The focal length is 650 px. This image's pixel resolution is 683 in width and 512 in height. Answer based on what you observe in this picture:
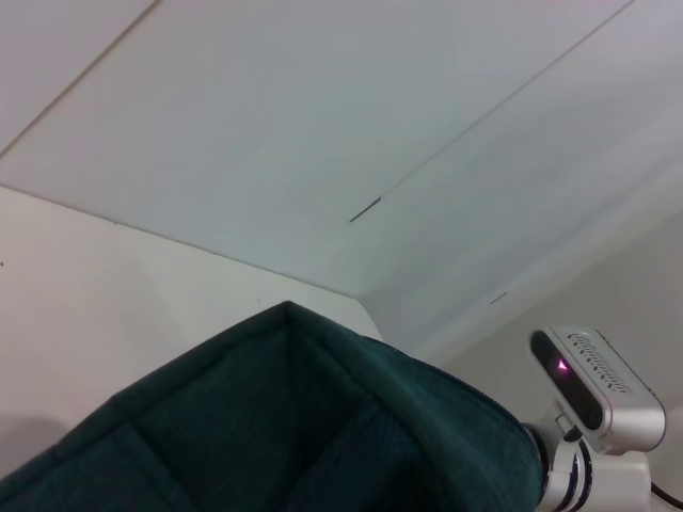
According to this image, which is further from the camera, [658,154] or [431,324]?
[431,324]

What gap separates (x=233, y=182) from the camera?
544 mm

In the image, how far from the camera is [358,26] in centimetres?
45.6

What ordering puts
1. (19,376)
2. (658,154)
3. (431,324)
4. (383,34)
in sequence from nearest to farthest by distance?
(19,376)
(383,34)
(658,154)
(431,324)

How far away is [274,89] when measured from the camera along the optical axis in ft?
1.54

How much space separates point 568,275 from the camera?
1471 millimetres

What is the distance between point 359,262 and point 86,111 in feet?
1.54

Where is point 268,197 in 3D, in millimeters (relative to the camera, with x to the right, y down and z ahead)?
(-61, -55, 590)

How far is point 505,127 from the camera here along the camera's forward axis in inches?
27.49

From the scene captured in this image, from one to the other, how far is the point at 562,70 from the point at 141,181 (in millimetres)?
428

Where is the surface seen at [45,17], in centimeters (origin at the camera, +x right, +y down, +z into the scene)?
(-14.9, -12.4, 33.7)

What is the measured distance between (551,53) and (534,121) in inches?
4.44

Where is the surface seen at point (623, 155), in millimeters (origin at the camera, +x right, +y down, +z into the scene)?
(421, -152, 958)

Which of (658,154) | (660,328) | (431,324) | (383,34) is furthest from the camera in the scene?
(660,328)

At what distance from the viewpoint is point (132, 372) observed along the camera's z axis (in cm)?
42.5

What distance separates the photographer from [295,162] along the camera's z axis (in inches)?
22.13

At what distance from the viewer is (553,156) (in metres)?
0.83

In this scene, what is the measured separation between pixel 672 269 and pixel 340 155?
1159mm

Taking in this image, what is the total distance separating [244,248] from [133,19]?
31.0 cm

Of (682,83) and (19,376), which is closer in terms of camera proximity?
(19,376)

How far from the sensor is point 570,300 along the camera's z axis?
153.5 cm

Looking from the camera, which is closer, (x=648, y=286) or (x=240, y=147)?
(x=240, y=147)

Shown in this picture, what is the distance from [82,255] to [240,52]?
17.7 centimetres
